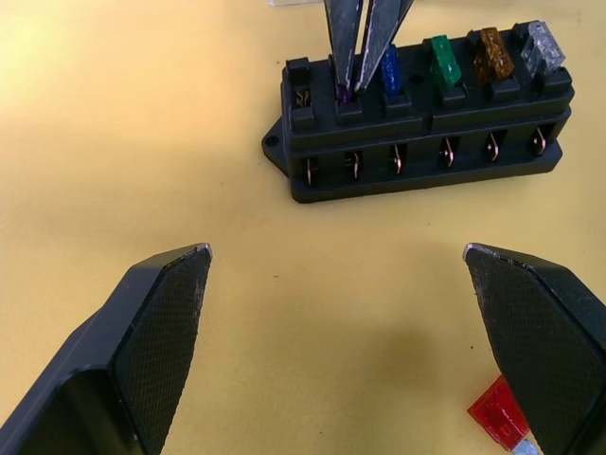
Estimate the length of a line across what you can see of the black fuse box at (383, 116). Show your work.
Physical span ~ 10.6 cm
Endpoints: (268, 132), (573, 92)
Apparent span = sqrt((573 - 268)**2 + (132 - 92)**2) = 308 px
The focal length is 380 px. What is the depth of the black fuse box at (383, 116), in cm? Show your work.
Distance from the camera = focal length * physical span / apparent span = 380 * 10.6 / 308 = 13.1 cm
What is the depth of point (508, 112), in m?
0.125
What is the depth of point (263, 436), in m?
0.106
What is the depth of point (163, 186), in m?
0.155
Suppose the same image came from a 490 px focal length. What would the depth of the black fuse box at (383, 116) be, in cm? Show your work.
Distance from the camera = focal length * physical span / apparent span = 490 * 10.6 / 308 = 16.9 cm
